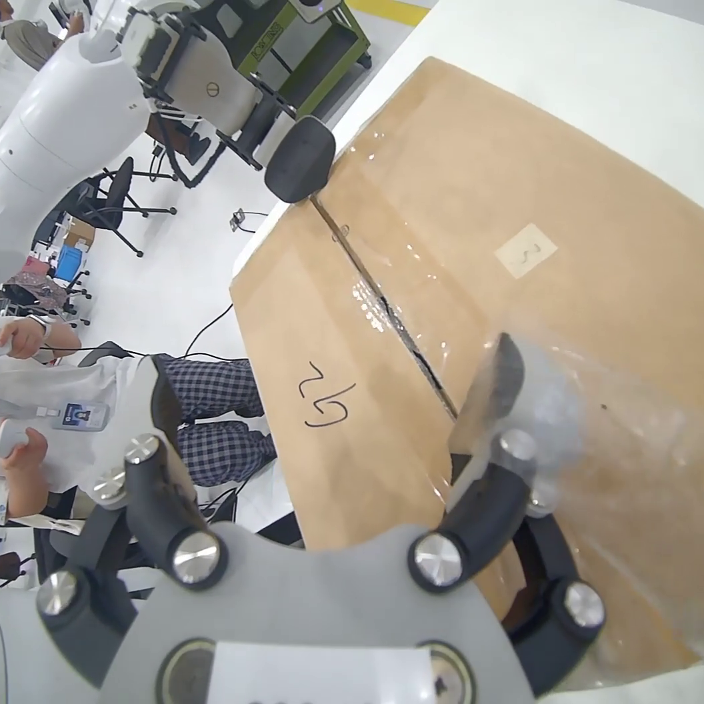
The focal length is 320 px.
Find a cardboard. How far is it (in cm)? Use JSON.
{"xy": [479, 211], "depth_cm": 15.2}
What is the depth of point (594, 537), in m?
0.10
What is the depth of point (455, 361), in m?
0.15
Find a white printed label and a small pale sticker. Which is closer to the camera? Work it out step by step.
White printed label: at (249, 673), depth ≈ 4.4 cm
Small pale sticker: at (530, 245), depth ≈ 13.4 cm
Comparison: 4.4 < 13.4
Closer to the camera: white printed label
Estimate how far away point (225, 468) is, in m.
0.75
